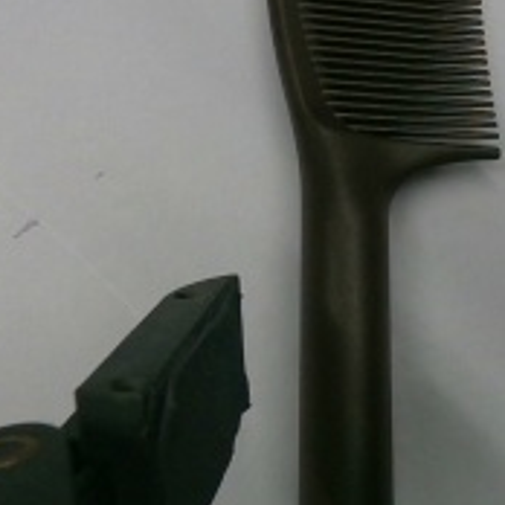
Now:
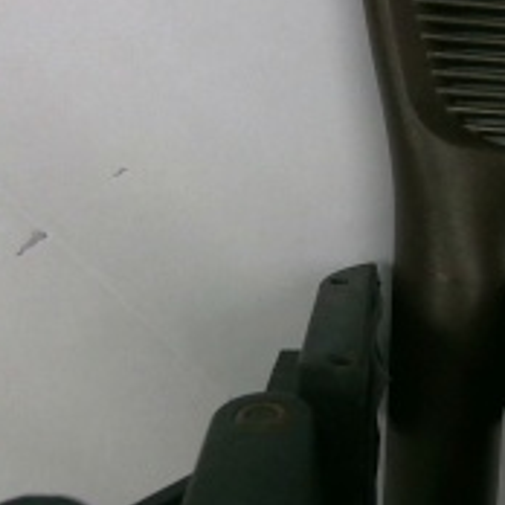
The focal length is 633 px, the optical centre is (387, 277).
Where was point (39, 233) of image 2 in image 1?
[32, 221]
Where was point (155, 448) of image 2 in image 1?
hidden
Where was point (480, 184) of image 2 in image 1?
[358, 162]
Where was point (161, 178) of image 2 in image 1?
[129, 179]
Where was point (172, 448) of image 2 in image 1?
hidden
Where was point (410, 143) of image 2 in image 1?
[309, 139]
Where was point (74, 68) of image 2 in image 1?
[69, 105]
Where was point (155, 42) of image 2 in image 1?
[129, 87]
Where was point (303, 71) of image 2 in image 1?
[234, 104]
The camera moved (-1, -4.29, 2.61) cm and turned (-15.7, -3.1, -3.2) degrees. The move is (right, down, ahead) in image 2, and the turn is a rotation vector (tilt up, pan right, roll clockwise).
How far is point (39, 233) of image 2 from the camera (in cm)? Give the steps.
Same point in image 1: (32, 221)
Lens distortion: small
Corrected for the turn = (32, 221) rotated by (15.7, 3.1, 3.2) degrees = (62, 21)
Parallax in y = 21 − 233 = -212 px
Pixels from centre = 21 − 277 = -256 px
Depth = (focal length × move down − pixels from centre × move ahead) ÷ parallax = (633 × (-4.29) − (-256) × 2.61) ÷ (-212) = (-2715.57 − (-668.16)) ÷ (-212) = -2047.41 ÷ (-212) = 9.7 cm
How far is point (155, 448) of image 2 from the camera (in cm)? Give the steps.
Same point in image 1: hidden, so can't triangulate
Depth ≈ 11.1 cm
